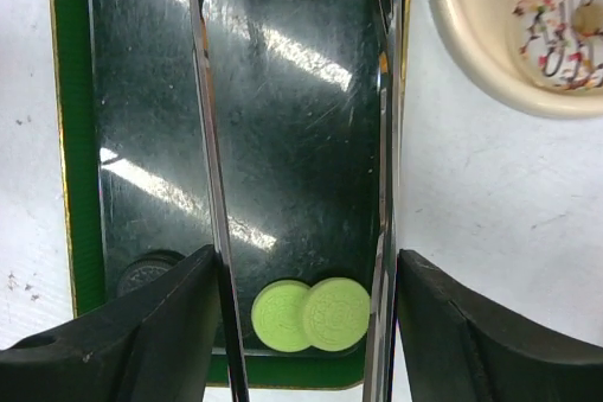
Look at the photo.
Question: Switching this landscape shot to portrait by rotating it 90 degrees to the left, is the white sprinkled donut above or below the green macaron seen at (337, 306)?
Answer: Above

Question: Viewing the camera frame correctly, on which side of the gripper is the white sprinkled donut, right or left?
Answer: Right

Question: If you rotated this photo by 180 degrees, would the white sprinkled donut be the higher of the two, compared with the green macaron?
Answer: No

